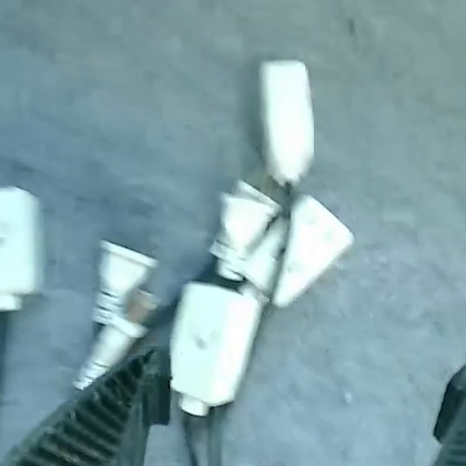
### If the white socket block near 216,318 were exchanged with the plug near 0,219, would the white socket block near 216,318 have to travel leftward in the camera's view?
Yes.

### Is the strip of image to the left of the plug narrower than the strip to its right?
Yes.

